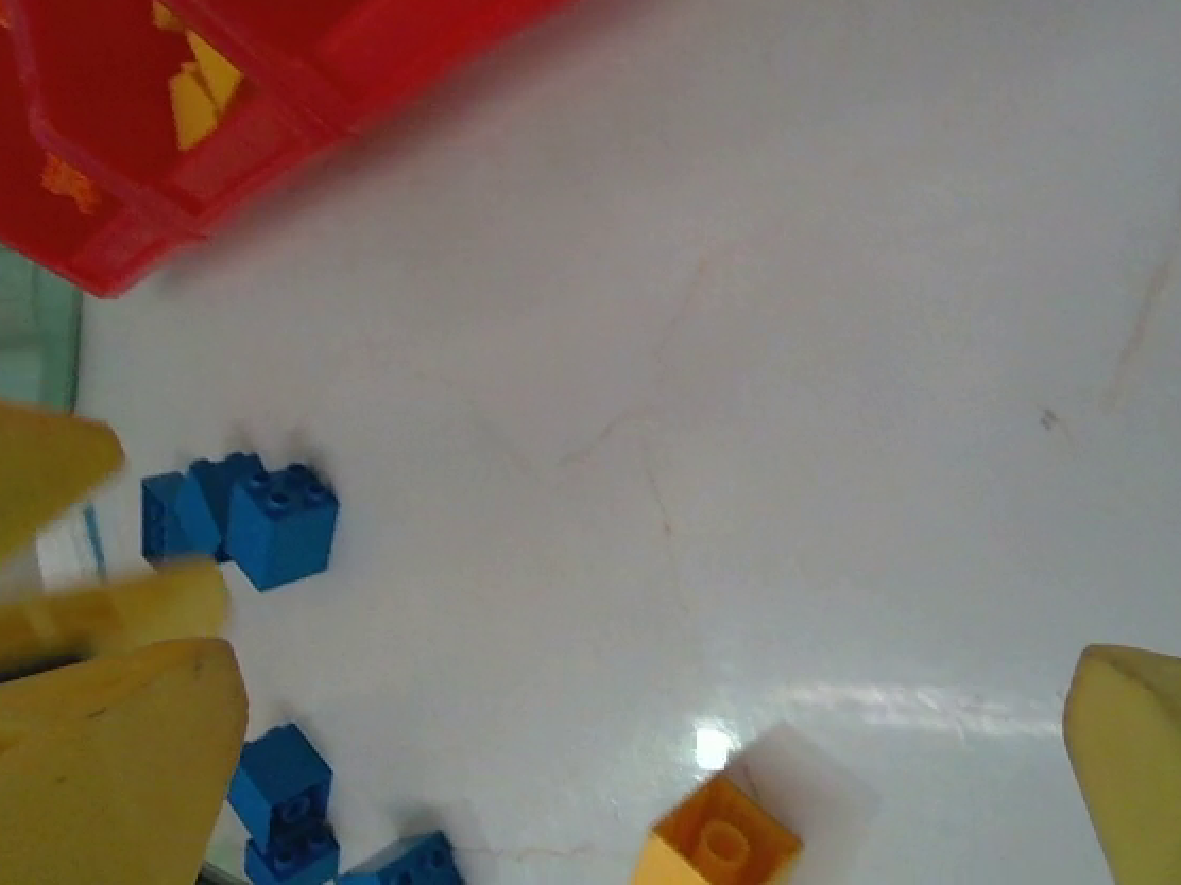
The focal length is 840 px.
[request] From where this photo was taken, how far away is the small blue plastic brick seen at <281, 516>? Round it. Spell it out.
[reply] Thirty-four centimetres.
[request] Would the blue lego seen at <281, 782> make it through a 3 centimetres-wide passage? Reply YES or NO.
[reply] NO.
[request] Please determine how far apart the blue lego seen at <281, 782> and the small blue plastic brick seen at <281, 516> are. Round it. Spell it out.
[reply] Fourteen centimetres.
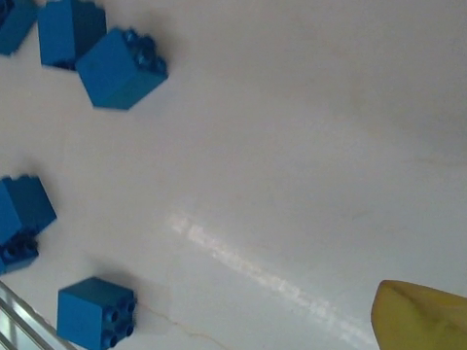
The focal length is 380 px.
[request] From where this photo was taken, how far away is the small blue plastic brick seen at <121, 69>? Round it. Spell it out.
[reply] Twenty-two centimetres.
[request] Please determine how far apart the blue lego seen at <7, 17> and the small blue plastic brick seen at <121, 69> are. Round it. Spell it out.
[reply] Thirteen centimetres.
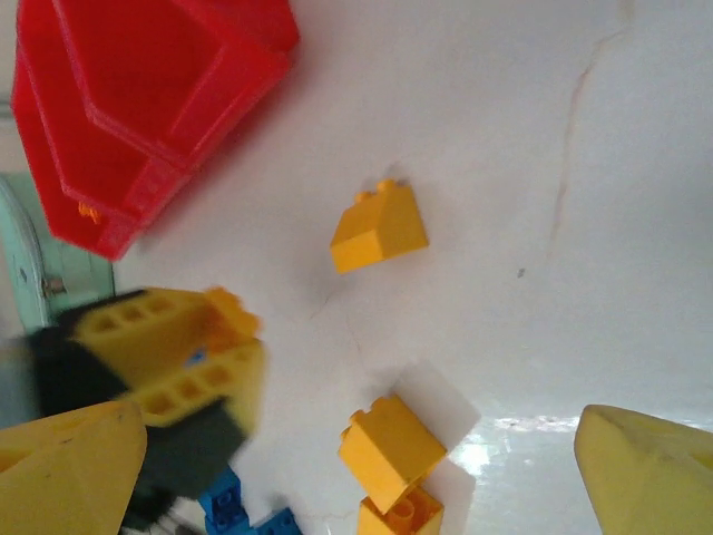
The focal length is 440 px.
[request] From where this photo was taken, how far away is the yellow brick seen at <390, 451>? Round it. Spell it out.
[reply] Twenty-one centimetres.
